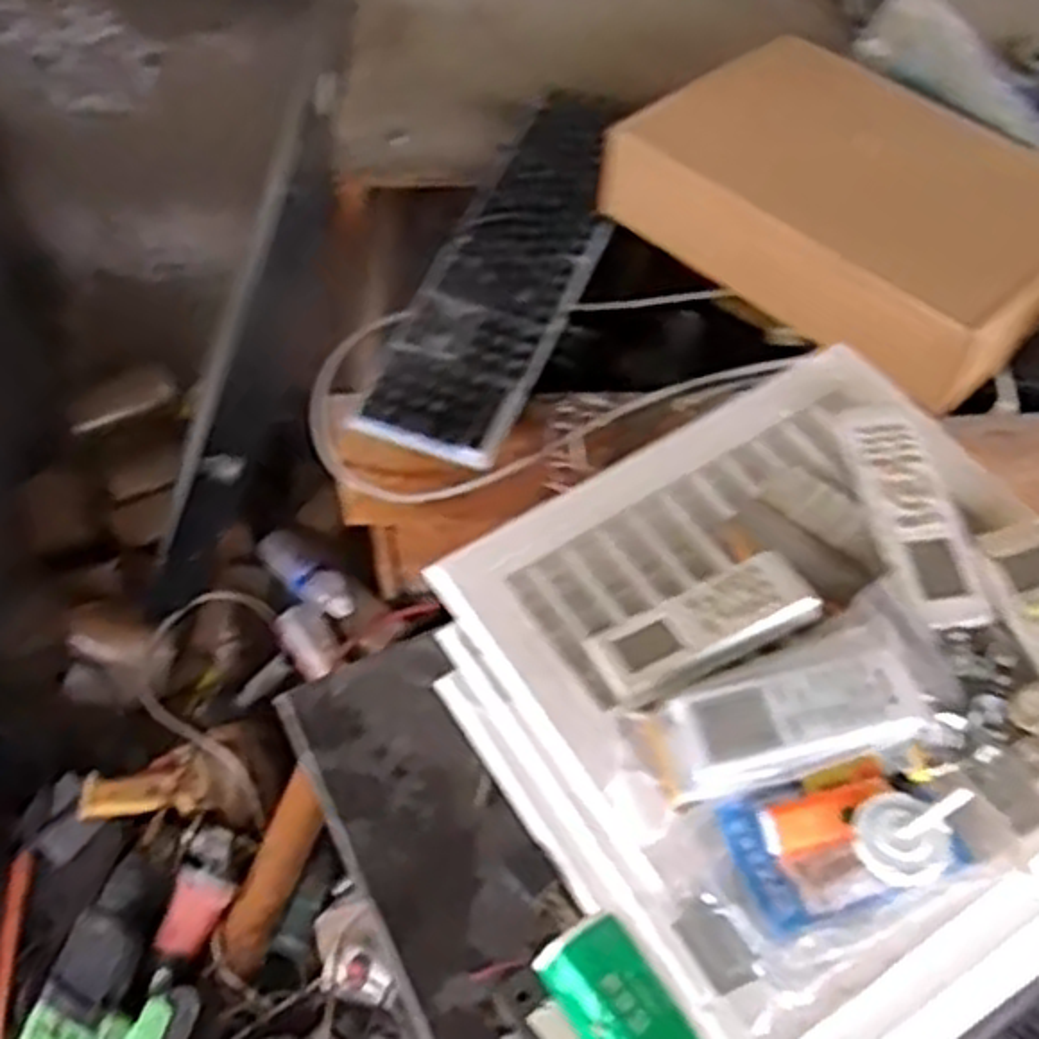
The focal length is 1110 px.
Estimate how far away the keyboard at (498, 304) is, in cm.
98.7
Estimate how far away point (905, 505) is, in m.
0.65
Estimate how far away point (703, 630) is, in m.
0.60
